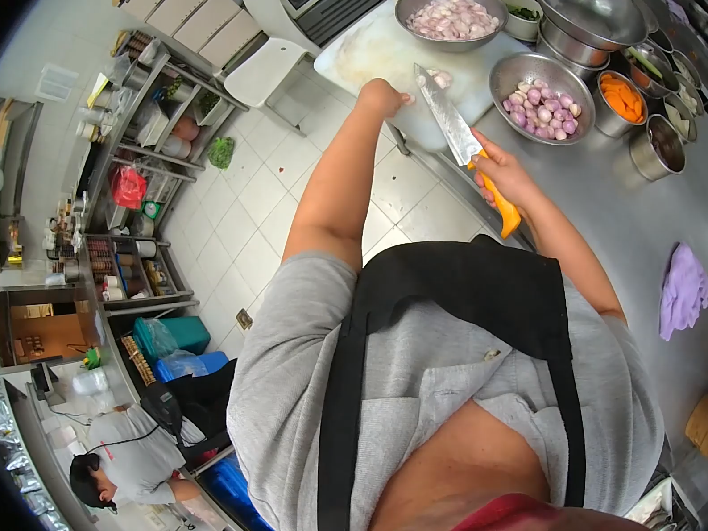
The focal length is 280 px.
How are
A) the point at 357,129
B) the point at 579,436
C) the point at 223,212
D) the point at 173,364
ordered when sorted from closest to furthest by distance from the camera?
1. the point at 579,436
2. the point at 357,129
3. the point at 173,364
4. the point at 223,212

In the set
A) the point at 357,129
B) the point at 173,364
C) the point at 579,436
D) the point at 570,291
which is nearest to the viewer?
the point at 579,436

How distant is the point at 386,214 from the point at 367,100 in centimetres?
98.3

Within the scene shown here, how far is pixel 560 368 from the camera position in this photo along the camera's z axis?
0.15 meters

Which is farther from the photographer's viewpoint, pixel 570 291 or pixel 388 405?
pixel 570 291

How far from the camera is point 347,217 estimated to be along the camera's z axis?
0.34m

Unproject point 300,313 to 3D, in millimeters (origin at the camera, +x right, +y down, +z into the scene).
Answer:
(-42, 37, 212)

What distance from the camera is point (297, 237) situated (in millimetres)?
331

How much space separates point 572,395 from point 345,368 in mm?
163

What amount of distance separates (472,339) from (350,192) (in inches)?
8.91

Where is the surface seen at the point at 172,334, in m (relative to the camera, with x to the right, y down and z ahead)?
(-1.035, 0.391, 1.287)

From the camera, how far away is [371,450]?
12.5cm

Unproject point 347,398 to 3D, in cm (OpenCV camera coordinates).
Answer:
(-0.5, 8.2, 15.5)

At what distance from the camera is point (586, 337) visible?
16.1 centimetres

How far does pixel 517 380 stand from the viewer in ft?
0.52

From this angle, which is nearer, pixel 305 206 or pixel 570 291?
pixel 570 291

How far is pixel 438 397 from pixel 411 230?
120.9cm

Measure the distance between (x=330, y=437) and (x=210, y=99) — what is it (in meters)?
2.15

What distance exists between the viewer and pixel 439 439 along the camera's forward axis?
14.1 cm

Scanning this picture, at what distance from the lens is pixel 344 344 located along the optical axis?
0.629ft

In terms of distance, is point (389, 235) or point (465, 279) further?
point (389, 235)

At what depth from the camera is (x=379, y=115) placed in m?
0.36

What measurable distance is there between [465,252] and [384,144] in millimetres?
1172
